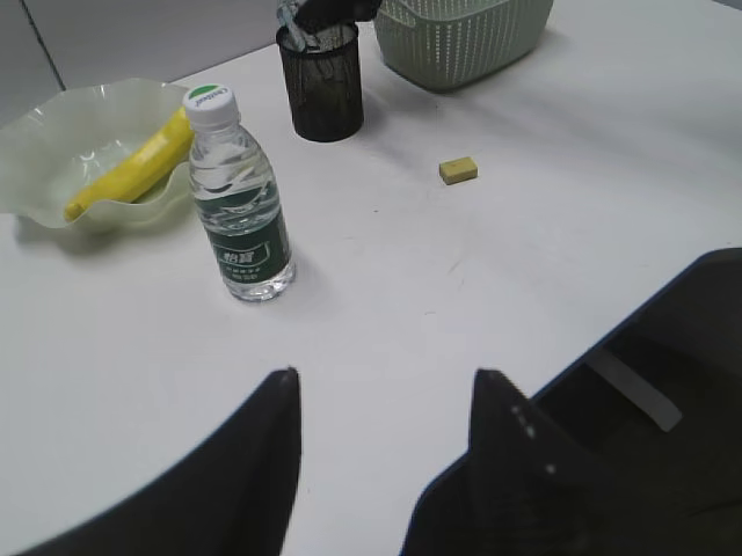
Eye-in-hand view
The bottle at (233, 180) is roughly 54 millimeters across.
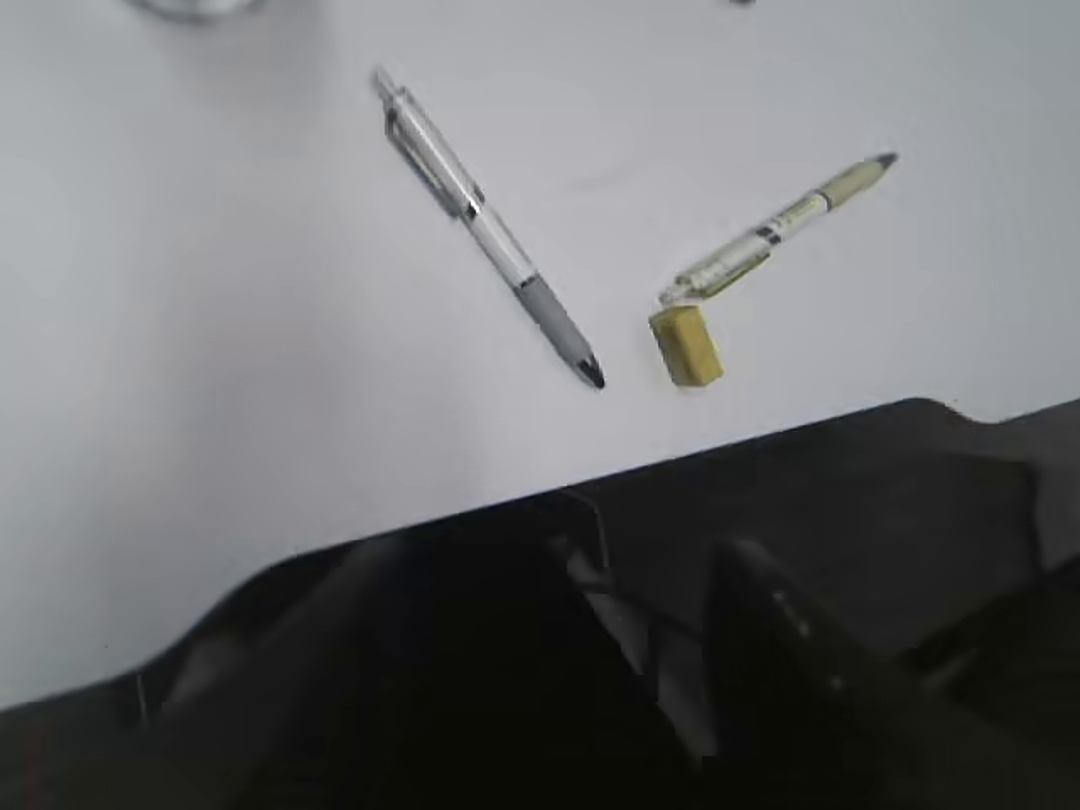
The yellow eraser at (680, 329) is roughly 20 millimeters across.
